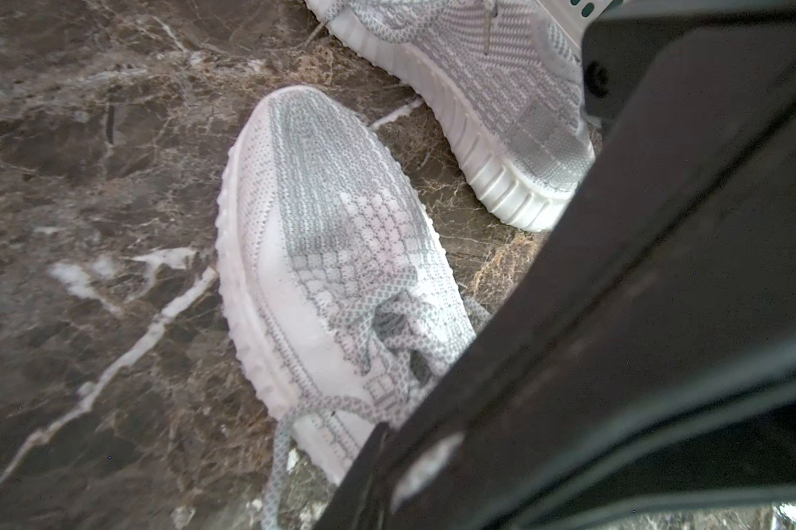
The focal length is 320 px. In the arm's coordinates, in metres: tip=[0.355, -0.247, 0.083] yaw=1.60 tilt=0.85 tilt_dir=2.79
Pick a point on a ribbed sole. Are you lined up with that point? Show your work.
Ribbed sole: pixel (528, 206)
Going straight down, the gripper lands at: (389, 409)
Offset right in the picture: about 0.067 m
Offset up in the picture: about 0.098 m
Picture right, in the arm's axes = (cos(yaw), sin(yaw)) = (cos(1.60), sin(1.60)) = (-0.029, 1.000)
Picture up, in the arm's axes = (-sin(yaw), cos(yaw)) = (-1.000, -0.029)
Move = offset right * picture right + offset up * picture up = 0.067 * (-0.029, 1.000) + 0.098 * (-1.000, -0.029) = (-0.100, 0.064) m
Goal = tip + move = (0.355, -0.247) + (-0.100, 0.064) = (0.255, -0.183) m
Length of the move = sqrt((-0.100)^2 + 0.064^2) = 0.119 m
Lined up (within 0.02 m)? 0.119 >= 0.02, so no
